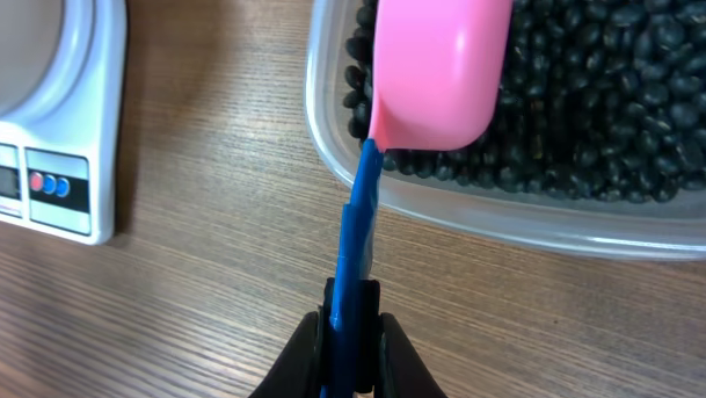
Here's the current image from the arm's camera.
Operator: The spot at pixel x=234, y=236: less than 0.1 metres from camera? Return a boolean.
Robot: false
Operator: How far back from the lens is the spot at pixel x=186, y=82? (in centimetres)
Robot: around 24.5 centimetres
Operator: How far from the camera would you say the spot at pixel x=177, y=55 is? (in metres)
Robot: around 0.246 metres
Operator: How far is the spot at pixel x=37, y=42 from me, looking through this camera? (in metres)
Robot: around 0.209 metres
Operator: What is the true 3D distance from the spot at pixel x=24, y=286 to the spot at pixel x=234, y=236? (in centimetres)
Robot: around 21.4 centimetres
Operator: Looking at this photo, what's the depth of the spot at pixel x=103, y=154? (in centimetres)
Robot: around 24.7 centimetres
